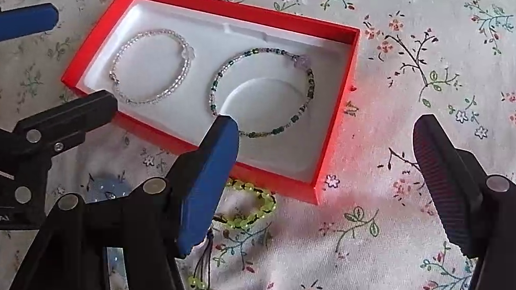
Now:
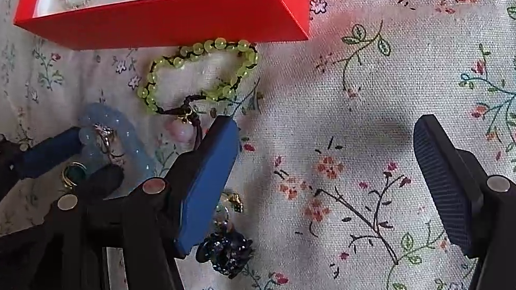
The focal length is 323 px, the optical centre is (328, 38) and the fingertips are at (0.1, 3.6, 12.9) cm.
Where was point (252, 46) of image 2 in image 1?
[272, 195]
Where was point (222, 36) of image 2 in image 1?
[252, 183]
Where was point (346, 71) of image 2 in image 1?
[341, 240]
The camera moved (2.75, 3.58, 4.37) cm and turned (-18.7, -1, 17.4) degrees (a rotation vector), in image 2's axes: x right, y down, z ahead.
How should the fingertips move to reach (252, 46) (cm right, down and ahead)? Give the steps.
In image 1: (272, 195)
Lens distortion: large, but it has little effect on this depth
With the camera's turn undone = (272, 195) rotated by (18.7, 1, -17.4) degrees = (313, 88)
Parallax in x = 313 - 252 = 61 px
Pixels from centre = 313 - 328 = -15 px
Depth = (focal length * move right - pixels from centre * move ahead) / parallax = (323 * 2.75 - (-15) * 4.37) / 61 = (888.25 - (-65.55)) / 61 = 953.8 / 61 = 15.6 cm
Right of the camera = (x - centre x) * depth / focal length = (252 - 328) * 15.6 / 323 = -3.7 cm
Down from the camera = (y - centre y) * depth / focal length = (46 - 38) * 15.6 / 323 = 0.4 cm
From the fingertips = (right, down, depth) - fingertips = (-3.7, 0.4, 15.6) - (0.1, 3.6, 12.9) = (-3.8, -3.2, 2.7) cm
Between the fingers? no
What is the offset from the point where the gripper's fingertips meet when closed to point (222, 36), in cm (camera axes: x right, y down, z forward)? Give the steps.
In image 1: (252, 183)
Lens distortion: large, but it has little effect on this depth
With the camera's turn undone = (252, 183) rotated by (18.7, 1, -17.4) degrees = (292, 83)
Parallax in x = 292 - 222 = 70 px
Pixels from centre = 292 - 328 = -36 px
Depth = (focal length * move right - pixels from centre * move ahead) / parallax = (323 * 2.75 - (-36) * 4.37) / 70 = (888.25 - (-157.32)) / 70 = 1045.57 / 70 = 14.9 cm
Right of the camera: about -5.1 cm
Down from the camera: about -0.1 cm
From the fingertips = (right, down, depth) - fingertips = (-5.1, -0.1, 14.9) - (0.1, 3.6, 12.9) = (-5.2, -3.7, 2.0) cm
Between the fingers? no
